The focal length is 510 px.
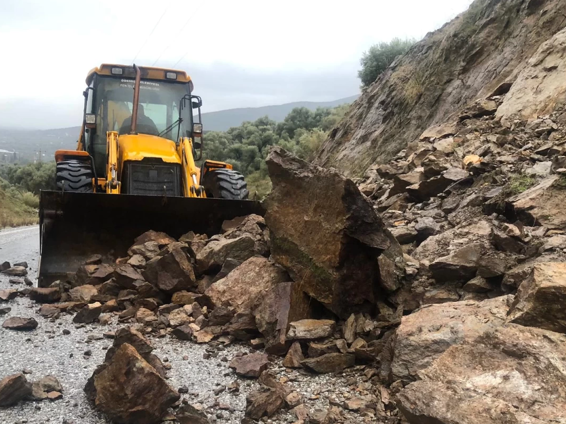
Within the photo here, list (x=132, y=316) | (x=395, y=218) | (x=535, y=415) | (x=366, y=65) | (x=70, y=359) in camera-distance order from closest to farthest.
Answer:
1. (x=535, y=415)
2. (x=70, y=359)
3. (x=132, y=316)
4. (x=395, y=218)
5. (x=366, y=65)

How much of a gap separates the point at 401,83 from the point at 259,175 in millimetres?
11363

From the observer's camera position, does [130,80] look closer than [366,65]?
Yes

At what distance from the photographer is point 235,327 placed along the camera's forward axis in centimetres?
465

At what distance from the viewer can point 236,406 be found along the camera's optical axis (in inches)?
133

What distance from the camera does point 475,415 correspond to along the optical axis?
2487mm

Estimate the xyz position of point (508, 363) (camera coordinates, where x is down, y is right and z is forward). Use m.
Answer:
(0.82, 1.22, 2.72)

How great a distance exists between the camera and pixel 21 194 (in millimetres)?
33186

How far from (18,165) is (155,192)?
156ft

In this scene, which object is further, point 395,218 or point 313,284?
point 395,218

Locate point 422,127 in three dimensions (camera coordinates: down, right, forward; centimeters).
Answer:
(-210, 346, 1265)

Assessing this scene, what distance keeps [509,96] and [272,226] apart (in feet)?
20.4

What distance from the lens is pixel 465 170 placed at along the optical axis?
6.83m

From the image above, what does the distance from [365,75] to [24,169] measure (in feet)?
104

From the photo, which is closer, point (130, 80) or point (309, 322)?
point (309, 322)

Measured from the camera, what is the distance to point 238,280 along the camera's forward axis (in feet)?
17.3

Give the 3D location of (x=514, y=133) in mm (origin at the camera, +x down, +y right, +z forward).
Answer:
(-1197, 3531, 7766)

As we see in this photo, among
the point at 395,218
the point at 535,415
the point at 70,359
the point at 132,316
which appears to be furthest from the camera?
the point at 395,218

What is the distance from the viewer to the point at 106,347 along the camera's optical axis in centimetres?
434

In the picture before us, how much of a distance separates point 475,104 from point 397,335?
305 inches

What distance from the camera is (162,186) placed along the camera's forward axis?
8301 millimetres

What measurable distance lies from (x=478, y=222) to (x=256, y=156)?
919 inches

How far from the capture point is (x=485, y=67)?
1199 centimetres
